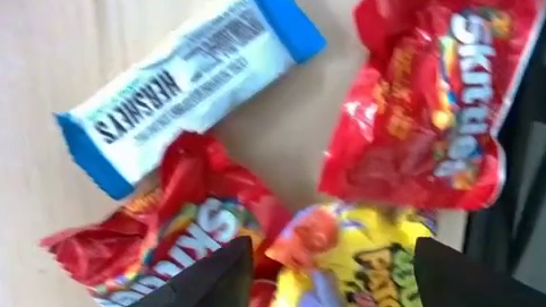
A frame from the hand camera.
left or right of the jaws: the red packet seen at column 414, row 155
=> right
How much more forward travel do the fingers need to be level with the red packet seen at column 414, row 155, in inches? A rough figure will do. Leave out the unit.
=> 1
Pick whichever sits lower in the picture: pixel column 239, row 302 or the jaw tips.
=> pixel column 239, row 302
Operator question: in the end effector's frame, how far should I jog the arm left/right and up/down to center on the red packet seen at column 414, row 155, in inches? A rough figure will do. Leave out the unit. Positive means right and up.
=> (1, 1)
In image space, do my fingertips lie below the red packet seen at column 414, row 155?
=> yes
